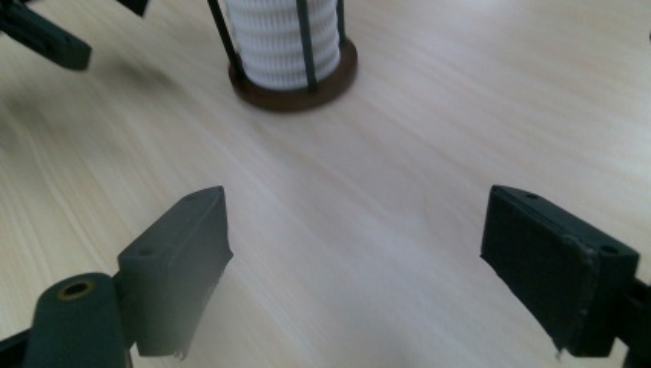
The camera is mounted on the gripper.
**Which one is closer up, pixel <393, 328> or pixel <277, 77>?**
Pixel <393, 328>.

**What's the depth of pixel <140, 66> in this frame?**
30.2 cm.

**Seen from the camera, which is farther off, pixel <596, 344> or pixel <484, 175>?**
Pixel <484, 175>.

